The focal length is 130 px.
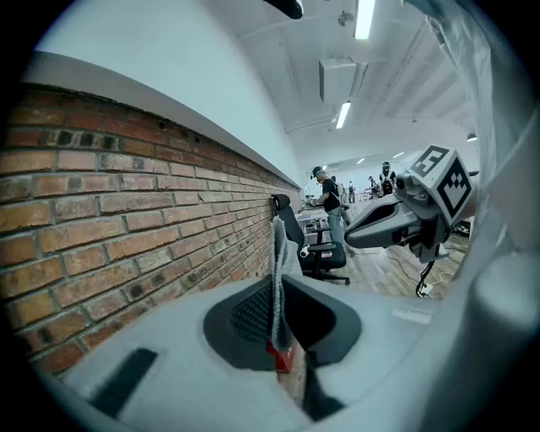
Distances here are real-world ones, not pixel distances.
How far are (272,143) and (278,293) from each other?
1540mm

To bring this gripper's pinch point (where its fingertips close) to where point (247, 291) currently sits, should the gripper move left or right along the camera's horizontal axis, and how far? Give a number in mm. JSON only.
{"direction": "left", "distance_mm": 24}

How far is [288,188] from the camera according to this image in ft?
8.26

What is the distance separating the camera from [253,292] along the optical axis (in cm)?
7.6

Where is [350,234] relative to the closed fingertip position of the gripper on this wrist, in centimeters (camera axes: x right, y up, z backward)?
(11.1, 2.3, -6.5)

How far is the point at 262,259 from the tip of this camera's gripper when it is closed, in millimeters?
904

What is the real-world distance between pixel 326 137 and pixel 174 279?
4447 mm

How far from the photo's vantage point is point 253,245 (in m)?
0.87

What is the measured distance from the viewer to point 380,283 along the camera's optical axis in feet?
3.47

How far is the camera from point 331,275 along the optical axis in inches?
50.43

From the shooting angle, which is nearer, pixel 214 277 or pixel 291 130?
pixel 214 277

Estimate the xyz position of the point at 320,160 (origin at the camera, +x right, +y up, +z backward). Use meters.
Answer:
(1.578, 1.757, -3.853)

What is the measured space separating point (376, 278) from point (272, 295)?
5.808ft

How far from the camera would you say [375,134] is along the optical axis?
2.91 meters

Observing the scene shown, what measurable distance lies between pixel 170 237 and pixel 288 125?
3.47m

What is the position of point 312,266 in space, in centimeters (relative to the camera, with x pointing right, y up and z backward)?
(38.0, -48.9, -111.6)

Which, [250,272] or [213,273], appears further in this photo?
[250,272]

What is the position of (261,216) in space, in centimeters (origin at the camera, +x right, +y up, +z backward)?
(-9.3, -1.9, -107.8)

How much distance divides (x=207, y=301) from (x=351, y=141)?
4649 millimetres

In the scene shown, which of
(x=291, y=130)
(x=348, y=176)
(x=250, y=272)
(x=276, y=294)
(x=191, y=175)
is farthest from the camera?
(x=348, y=176)

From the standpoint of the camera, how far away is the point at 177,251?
1.208ft

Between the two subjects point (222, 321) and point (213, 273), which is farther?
point (213, 273)

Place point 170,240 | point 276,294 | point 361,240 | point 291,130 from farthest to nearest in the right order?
point 291,130 > point 170,240 > point 361,240 > point 276,294

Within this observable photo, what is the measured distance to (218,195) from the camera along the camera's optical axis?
2.064 ft

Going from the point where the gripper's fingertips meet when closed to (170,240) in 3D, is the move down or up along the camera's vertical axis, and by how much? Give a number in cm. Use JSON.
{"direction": "down", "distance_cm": 3.5}

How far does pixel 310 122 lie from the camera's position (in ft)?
8.82

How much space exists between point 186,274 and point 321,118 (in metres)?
3.69
